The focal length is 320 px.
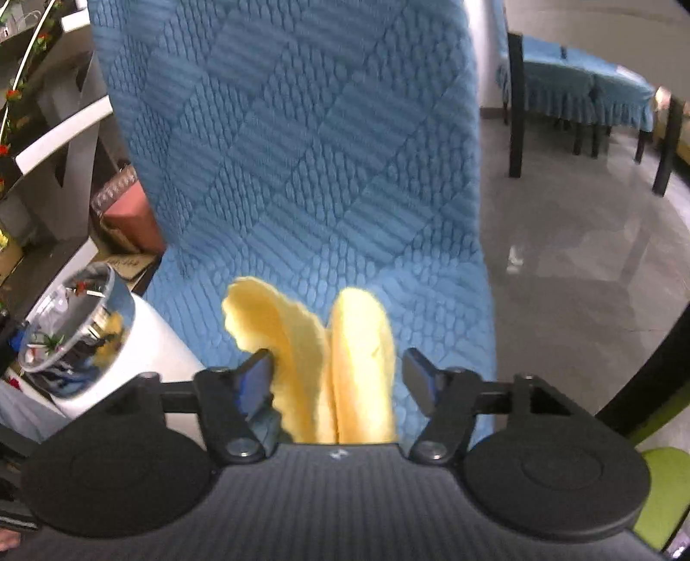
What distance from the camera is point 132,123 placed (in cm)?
24.6

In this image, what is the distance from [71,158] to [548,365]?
117.0cm

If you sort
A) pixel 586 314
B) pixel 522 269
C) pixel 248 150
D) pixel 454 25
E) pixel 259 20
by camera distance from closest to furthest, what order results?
pixel 454 25 → pixel 259 20 → pixel 248 150 → pixel 586 314 → pixel 522 269

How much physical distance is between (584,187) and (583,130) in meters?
0.467

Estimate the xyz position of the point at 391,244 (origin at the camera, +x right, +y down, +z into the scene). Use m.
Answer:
(0.045, -0.027, 0.257)

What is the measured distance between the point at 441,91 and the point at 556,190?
1060 mm

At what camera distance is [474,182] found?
0.730ft

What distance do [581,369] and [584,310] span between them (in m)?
0.167

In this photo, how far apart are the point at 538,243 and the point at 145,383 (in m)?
0.971

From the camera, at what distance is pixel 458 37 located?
155mm

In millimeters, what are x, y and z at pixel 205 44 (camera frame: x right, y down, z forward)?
(-104, -189, 193)

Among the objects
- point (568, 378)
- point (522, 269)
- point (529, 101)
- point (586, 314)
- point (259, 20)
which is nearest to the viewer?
point (259, 20)

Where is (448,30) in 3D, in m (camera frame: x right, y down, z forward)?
(0.073, -0.160, 0.152)

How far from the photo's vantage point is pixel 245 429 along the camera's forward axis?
63 millimetres

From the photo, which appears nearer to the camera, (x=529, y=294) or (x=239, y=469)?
(x=239, y=469)

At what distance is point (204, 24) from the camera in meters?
0.182

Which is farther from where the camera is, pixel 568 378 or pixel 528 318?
pixel 528 318

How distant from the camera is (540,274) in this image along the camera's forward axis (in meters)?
0.720

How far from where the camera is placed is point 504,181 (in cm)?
103.9

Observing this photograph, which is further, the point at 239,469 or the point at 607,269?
the point at 607,269

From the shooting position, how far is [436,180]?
8.85 inches

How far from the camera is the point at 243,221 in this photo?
0.279m

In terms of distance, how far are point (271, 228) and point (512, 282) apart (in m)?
0.685
